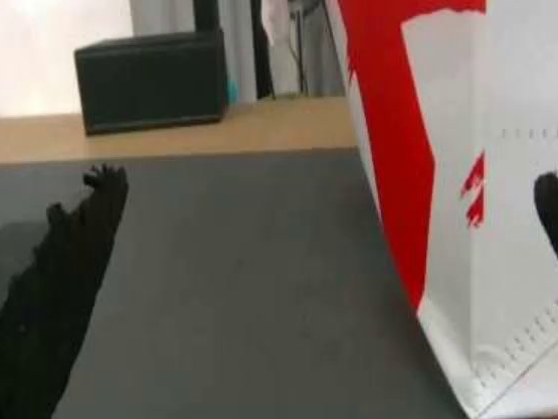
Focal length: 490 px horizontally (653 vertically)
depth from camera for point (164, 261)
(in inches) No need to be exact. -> ~15 inches
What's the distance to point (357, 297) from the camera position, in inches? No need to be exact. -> ~12 inches
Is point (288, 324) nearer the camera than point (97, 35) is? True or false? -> True
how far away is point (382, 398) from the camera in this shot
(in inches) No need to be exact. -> ~10 inches
